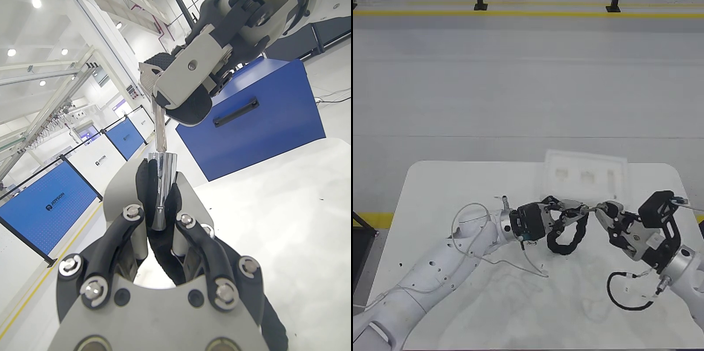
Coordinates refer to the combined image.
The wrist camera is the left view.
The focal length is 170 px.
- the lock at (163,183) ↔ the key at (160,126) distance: 4.0 centimetres.
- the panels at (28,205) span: 133.2 centimetres.
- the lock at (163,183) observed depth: 11.7 centimetres.
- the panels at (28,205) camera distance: 256.9 centimetres.
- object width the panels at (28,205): 92.4 centimetres.
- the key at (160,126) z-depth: 12.1 centimetres.
